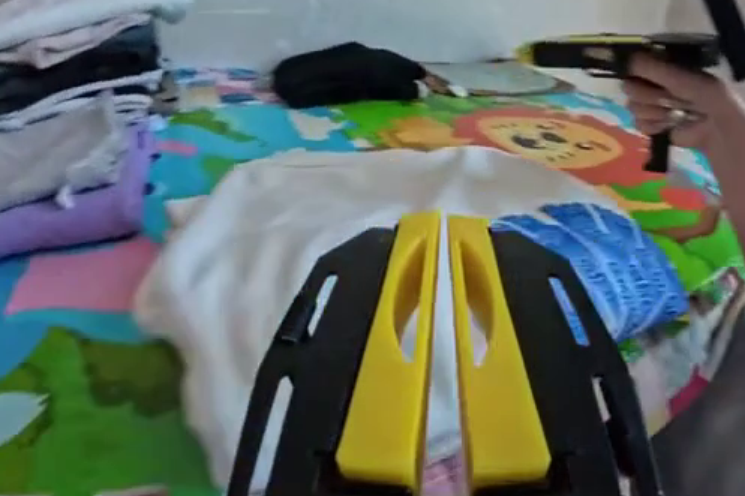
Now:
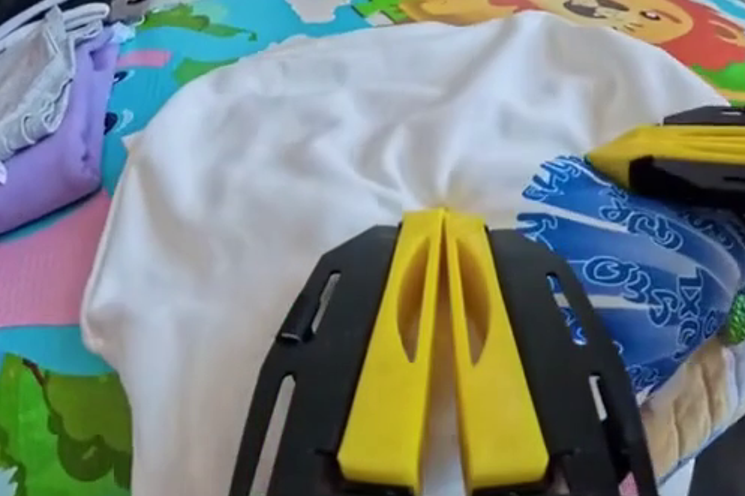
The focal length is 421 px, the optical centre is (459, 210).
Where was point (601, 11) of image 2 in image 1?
[543, 143]
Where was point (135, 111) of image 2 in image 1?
[169, 185]
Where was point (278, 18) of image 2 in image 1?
[283, 133]
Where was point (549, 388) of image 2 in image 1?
on the gripper
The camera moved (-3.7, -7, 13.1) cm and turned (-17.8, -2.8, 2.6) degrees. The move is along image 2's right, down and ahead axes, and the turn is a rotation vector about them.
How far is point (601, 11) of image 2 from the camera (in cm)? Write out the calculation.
Same point in image 1: (543, 143)
Lens distortion: too large to triangulate
Depth by eye ≈ 65.1 cm
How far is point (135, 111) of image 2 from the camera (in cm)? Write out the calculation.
Same point in image 1: (169, 185)
Lens distortion: too large to triangulate
Depth by eye ≈ 39.3 cm
